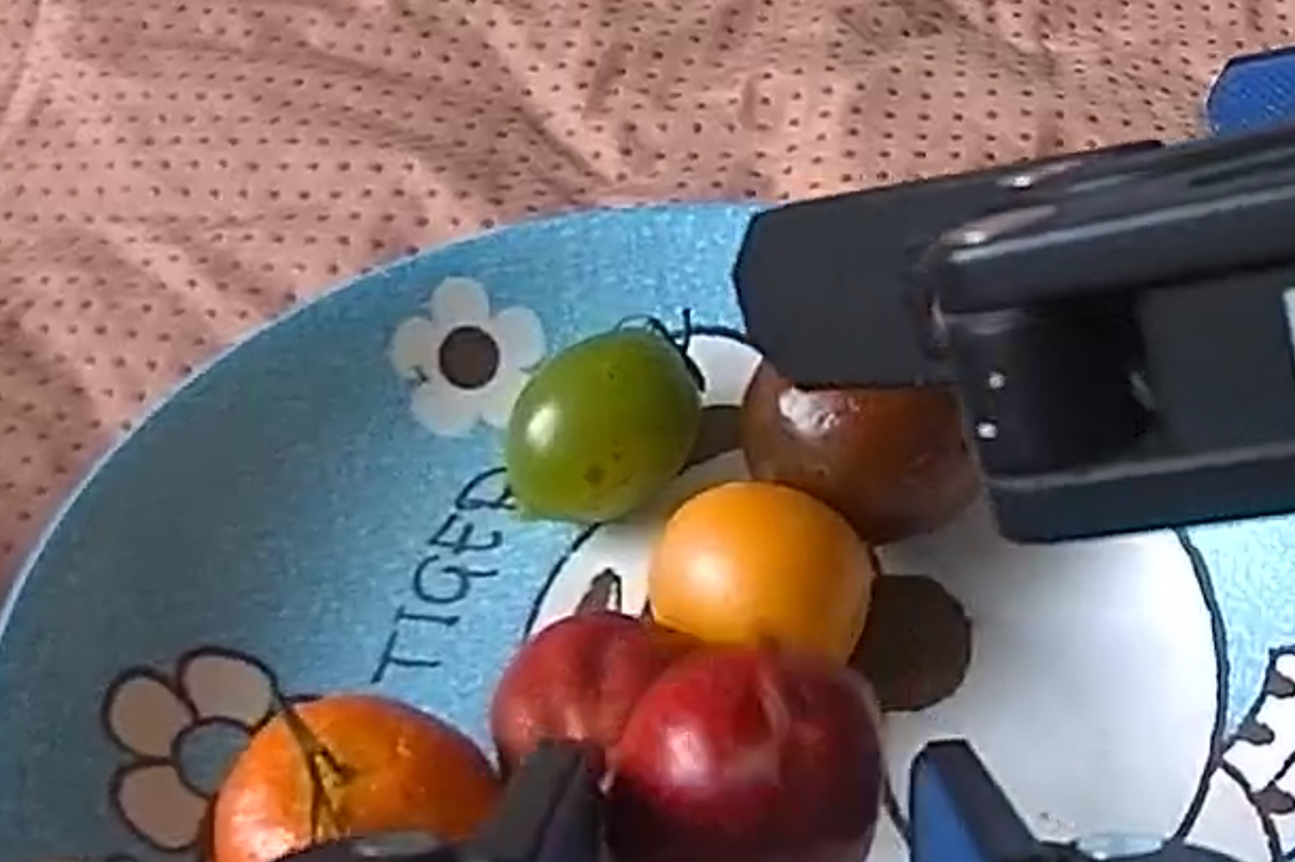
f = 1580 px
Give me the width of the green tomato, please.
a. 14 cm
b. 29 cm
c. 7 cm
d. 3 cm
d
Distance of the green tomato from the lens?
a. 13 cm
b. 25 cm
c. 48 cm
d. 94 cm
b
